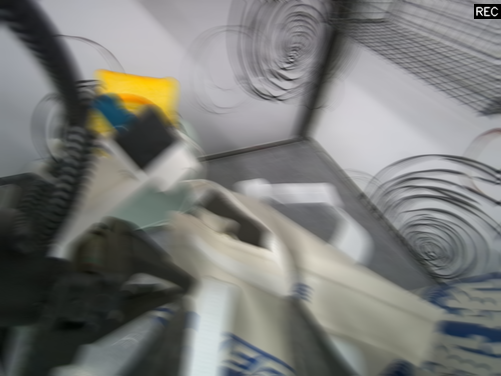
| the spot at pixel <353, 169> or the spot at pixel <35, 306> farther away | The spot at pixel <353, 169> |
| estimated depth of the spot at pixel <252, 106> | 0.59 m |
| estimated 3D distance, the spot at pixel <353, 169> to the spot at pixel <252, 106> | 0.32 m |
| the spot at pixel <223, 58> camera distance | 0.48 m |
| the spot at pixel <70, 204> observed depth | 0.08 m |
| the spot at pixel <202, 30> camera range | 0.42 m |
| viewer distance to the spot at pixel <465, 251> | 0.42 m |
